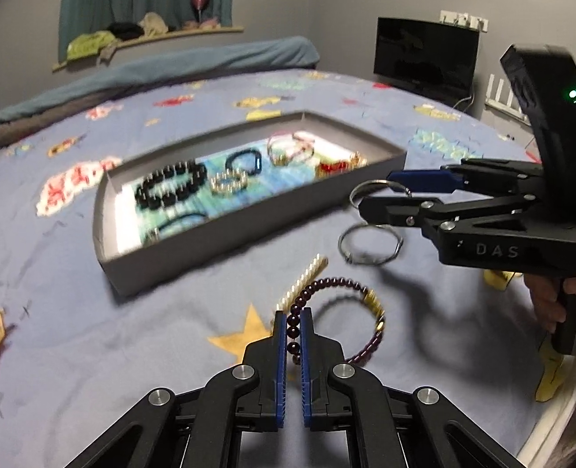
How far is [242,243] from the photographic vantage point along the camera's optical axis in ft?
0.651

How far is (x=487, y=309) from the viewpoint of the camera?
156 mm

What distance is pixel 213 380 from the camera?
2.74 inches

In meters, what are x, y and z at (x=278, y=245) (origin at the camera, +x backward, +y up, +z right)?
(-0.201, -0.009, -0.007)

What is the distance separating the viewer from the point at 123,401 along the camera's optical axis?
0.106m

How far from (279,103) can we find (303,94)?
0.430 feet

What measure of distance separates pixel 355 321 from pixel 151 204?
8.42 inches

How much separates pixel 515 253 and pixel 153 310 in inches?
7.93

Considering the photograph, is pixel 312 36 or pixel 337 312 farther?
pixel 312 36

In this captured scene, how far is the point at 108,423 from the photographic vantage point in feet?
0.308

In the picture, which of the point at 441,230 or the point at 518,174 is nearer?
the point at 441,230

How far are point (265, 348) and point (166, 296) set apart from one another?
104 mm

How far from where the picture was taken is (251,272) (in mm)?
181

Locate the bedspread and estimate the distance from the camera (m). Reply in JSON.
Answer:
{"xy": [118, 336], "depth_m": 0.138}

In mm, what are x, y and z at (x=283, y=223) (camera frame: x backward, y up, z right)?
(-211, 8, -3)

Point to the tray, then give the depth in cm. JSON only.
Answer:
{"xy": [189, 265], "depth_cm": 18.2}

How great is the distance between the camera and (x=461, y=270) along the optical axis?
17.7cm

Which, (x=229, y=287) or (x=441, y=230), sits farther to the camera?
(x=229, y=287)

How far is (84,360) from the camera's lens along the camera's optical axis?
120 millimetres
